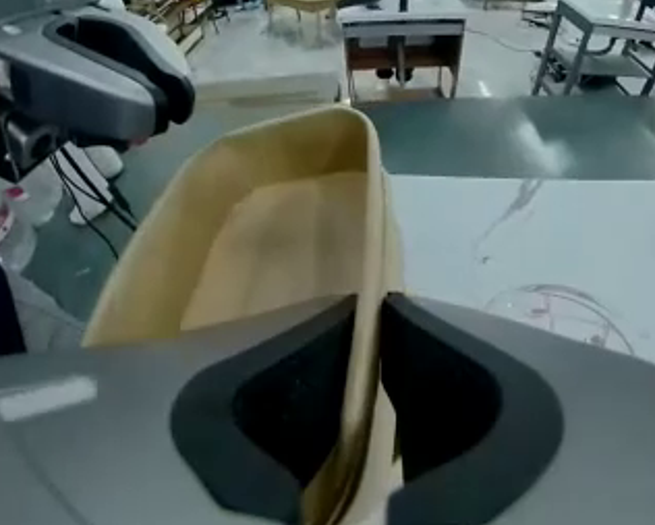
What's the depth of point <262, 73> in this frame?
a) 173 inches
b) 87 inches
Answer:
b
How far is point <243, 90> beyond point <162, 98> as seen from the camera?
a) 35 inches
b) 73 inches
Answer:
b
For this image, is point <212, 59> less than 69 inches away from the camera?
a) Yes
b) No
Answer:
b
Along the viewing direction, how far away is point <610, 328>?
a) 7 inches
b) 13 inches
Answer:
a
